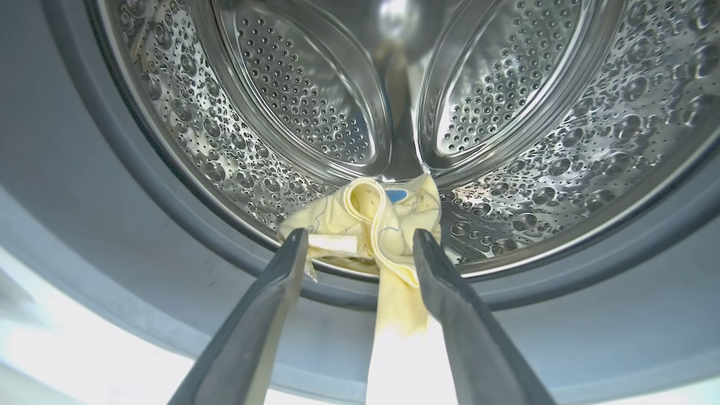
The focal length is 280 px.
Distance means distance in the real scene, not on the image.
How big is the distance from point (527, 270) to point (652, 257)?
6.7 cm

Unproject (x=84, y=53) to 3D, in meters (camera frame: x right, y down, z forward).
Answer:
(-0.130, -0.069, 0.121)

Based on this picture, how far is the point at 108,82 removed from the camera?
0.452 feet

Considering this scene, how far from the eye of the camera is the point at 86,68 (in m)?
0.123

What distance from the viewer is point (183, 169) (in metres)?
0.196

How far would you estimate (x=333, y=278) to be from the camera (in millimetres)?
196

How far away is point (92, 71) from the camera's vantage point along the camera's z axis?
0.127m

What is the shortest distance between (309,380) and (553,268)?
16.5cm

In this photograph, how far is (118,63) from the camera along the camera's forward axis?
145mm

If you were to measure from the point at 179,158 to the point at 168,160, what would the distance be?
12mm

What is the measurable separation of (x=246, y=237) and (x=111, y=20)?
0.155 meters

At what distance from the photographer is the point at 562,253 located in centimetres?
17.2

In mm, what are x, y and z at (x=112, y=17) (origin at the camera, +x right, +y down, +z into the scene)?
(-137, -101, 141)

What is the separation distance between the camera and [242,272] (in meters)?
0.190

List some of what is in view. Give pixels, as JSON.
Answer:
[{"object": "clothes", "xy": [366, 220]}]
